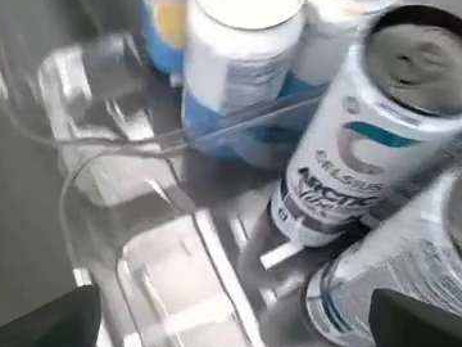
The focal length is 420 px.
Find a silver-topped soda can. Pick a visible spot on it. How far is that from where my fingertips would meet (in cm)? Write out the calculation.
Where the fingertips would meet: at (235, 298), depth ≈ 10.9 cm
Silver-topped soda can: at (410, 88), depth ≈ 16.2 cm
Forward = object depth − fingertip depth = 16.2 − 10.9 = 5.3 cm
Right of the fingertips ≈ 7.4 cm
Down from the fingertips ≈ -7.3 cm
Distance = √(forward² + right² + down²) = √(5.3² + 7.4² + (-7.3)²) = 11.7 cm
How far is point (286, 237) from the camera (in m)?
0.31
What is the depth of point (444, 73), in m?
0.17
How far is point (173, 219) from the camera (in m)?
0.31
